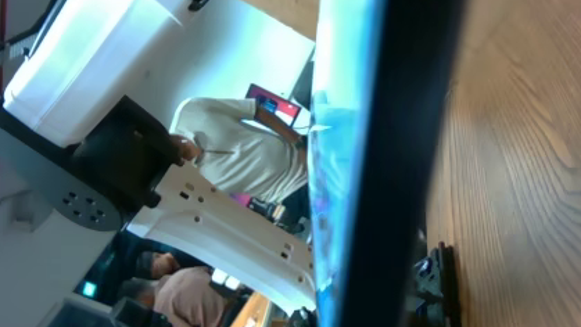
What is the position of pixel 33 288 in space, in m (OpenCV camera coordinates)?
(-2.126, 1.054, 4.011)

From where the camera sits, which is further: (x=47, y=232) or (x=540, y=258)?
(x=47, y=232)

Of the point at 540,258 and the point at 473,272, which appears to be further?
the point at 473,272

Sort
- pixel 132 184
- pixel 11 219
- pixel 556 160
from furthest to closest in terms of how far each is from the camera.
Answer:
pixel 11 219
pixel 556 160
pixel 132 184

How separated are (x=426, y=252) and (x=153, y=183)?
41.1cm

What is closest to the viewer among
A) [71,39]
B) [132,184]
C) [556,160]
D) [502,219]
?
[71,39]

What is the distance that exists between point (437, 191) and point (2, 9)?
336.2 cm

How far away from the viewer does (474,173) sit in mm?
608

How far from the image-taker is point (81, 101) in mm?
327

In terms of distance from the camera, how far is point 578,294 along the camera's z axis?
0.34 meters

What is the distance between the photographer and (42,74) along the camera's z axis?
31.9 centimetres

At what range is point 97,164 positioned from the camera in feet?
1.23

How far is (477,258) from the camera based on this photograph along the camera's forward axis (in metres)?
0.51

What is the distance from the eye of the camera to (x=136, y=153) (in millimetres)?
394

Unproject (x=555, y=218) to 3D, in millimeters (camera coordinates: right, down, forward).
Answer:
(257, 53, 407)

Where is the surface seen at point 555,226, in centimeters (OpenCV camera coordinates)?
(25.4, 6.0, 40.2)

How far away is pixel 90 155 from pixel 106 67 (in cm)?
9.6

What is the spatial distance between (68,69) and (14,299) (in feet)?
14.28

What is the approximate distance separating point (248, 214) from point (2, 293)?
4307 millimetres

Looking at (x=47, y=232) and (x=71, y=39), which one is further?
(x=47, y=232)

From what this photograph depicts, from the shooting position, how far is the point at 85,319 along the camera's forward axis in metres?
3.99

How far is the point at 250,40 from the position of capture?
11.797 ft

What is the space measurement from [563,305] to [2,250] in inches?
181.12
